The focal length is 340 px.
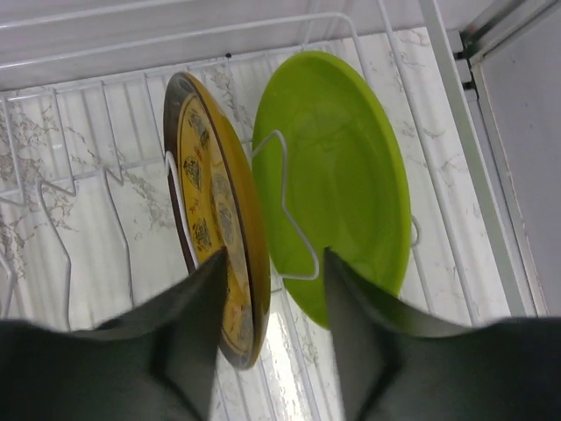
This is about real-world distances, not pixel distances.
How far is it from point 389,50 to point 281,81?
0.489 ft

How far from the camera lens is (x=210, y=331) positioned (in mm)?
109

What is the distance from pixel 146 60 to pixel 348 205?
0.189m

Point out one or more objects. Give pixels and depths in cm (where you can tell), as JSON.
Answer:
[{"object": "yellow patterned plate", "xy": [207, 193]}, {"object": "lime green plate", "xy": [341, 174], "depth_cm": 16.7}]

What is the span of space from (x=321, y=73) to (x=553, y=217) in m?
0.272

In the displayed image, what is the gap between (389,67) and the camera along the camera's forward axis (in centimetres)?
29.1

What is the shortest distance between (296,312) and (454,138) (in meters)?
0.200

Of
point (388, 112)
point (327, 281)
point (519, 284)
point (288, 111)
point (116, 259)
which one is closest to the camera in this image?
point (327, 281)

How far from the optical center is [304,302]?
211 millimetres

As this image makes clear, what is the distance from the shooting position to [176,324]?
76 millimetres

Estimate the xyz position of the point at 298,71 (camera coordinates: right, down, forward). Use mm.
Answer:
(10, -73, 179)

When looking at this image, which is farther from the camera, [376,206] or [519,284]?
[519,284]

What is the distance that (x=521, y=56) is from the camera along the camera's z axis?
0.972 ft

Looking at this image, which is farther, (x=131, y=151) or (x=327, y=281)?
(x=131, y=151)

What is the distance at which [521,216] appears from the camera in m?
0.317

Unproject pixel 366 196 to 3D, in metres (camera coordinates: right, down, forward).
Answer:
(0.039, -0.007, 0.152)

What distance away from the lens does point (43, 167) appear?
24.6 centimetres

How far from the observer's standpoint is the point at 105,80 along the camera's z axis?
255 millimetres
